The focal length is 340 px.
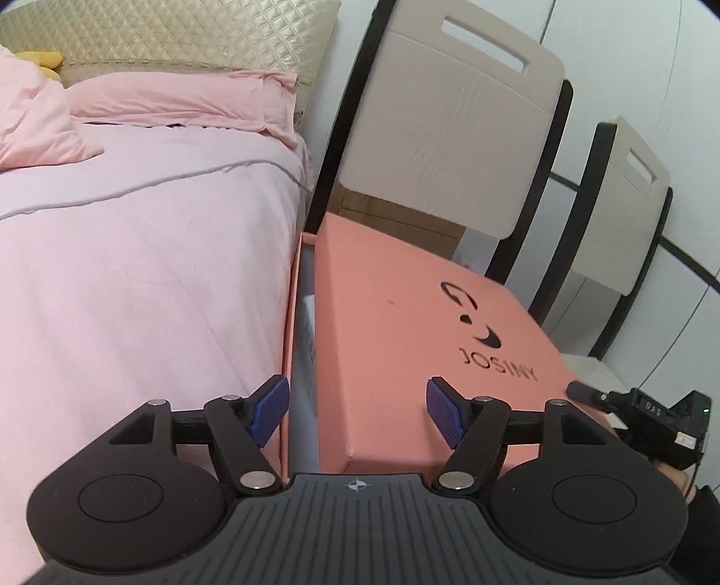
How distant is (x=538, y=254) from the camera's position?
3.403 feet

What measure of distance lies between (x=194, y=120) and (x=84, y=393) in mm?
712

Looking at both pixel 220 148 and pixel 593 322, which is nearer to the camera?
pixel 220 148

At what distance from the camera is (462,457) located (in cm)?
6.9

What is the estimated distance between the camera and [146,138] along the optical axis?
0.417m

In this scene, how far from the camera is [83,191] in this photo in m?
0.223

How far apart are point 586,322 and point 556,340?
12.5 cm

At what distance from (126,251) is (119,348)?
0.264ft

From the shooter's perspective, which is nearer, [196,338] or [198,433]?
[198,433]

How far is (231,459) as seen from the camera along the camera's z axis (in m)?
0.066

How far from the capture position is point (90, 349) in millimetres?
110

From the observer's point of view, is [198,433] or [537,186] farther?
[537,186]

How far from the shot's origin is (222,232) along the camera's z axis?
24.0 cm

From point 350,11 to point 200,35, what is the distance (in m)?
0.533

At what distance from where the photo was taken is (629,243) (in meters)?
0.559

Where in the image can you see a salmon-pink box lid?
[405,324]

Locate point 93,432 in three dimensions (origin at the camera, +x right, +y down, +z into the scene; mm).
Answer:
(-95, 47, 87)

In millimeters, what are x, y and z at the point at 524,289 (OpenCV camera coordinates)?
(581, -41, 1080)
